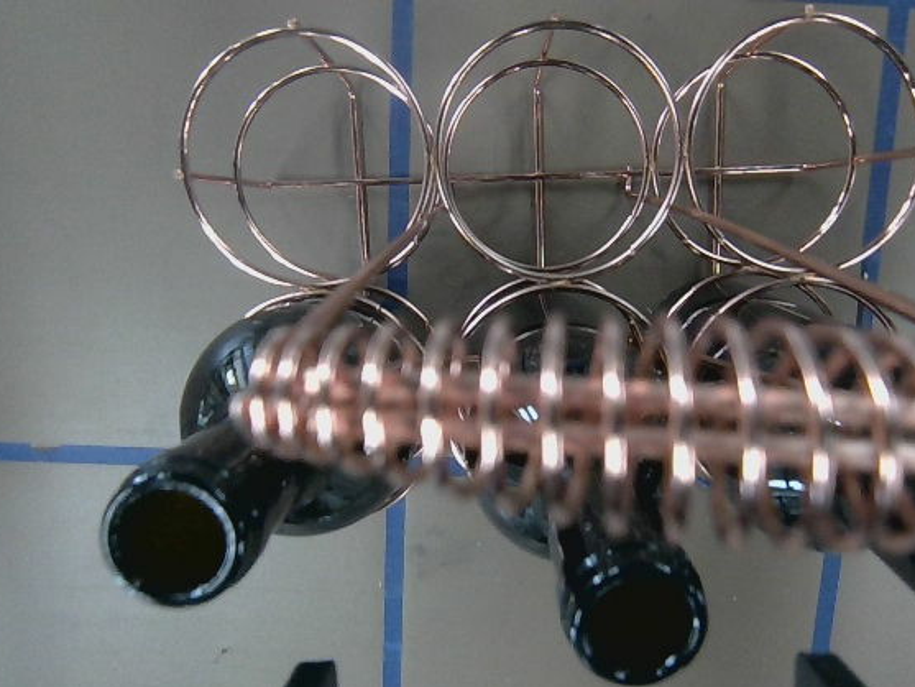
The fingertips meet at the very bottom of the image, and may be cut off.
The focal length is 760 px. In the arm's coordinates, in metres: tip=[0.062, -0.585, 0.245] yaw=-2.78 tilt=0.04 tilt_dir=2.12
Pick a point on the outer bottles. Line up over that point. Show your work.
Outer bottles: pixel (171, 539)
Where the gripper would land: (525, 445)
Error right in the picture ~ -0.072 m
Error up in the picture ~ 0.037 m, after correcting for the viewing angle (in raw pixels, the point is below the landing spot)
Picture right, in the arm's axes = (cos(yaw), sin(yaw)) = (cos(-2.78), sin(-2.78)) = (-0.935, -0.354)
Picture up, in the arm's axes = (-sin(yaw), cos(yaw)) = (0.354, -0.935)
Move = error right * picture right + error up * picture up = -0.072 * (-0.935, -0.354) + 0.037 * (0.354, -0.935) = (0.080, -0.009) m
New position = tip + move = (0.062, -0.585) + (0.080, -0.009) = (0.142, -0.594) m
Distance to move = sqrt(0.080**2 + (-0.009)**2) = 0.081 m
Lined up to begin with (within 0.02 m)? 0.081 >= 0.02, so no
